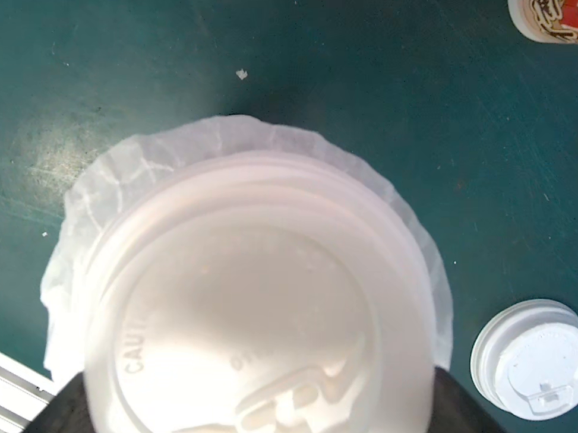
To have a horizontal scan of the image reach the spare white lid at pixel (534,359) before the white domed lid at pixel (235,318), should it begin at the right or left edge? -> right
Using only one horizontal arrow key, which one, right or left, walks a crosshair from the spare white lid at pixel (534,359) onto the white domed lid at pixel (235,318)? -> left
